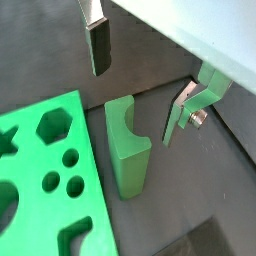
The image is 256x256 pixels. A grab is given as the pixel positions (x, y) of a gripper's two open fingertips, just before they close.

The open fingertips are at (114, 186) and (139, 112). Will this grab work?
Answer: Yes

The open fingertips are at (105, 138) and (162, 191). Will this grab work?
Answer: No

